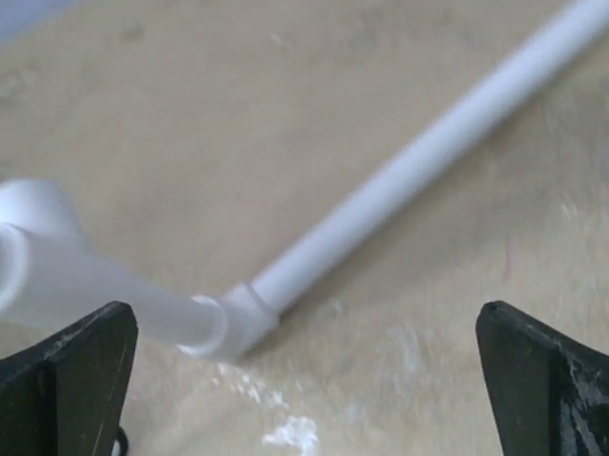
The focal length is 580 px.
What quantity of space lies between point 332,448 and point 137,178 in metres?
0.242

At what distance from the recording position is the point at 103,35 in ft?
1.654

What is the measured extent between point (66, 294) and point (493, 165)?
0.248m

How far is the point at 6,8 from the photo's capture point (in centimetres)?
55.9

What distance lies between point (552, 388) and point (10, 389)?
9.4 centimetres

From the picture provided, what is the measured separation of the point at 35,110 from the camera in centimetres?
50.2

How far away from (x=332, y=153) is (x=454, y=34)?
11.2 cm

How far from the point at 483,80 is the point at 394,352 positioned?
0.550ft

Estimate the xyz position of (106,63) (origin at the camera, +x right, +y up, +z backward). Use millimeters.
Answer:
(-164, 137, -491)

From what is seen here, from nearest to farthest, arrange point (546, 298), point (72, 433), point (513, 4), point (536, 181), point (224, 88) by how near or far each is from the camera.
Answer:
1. point (72, 433)
2. point (546, 298)
3. point (536, 181)
4. point (513, 4)
5. point (224, 88)

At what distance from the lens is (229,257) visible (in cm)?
38.7

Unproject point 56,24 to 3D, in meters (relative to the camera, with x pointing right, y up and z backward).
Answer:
(-0.222, 0.182, -0.531)

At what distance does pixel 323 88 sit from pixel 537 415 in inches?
12.81

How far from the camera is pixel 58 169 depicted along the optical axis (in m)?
0.469

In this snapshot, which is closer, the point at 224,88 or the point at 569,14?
the point at 569,14

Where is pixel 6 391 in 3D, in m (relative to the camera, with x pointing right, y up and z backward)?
(-0.048, -0.026, -0.092)

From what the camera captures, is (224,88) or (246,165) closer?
(246,165)

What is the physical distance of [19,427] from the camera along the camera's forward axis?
92 mm

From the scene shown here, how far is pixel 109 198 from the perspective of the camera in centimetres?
44.0

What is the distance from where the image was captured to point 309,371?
1.122ft

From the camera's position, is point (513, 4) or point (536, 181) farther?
point (513, 4)

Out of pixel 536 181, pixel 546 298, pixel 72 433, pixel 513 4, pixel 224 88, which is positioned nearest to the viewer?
pixel 72 433

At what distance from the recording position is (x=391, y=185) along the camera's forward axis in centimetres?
33.5
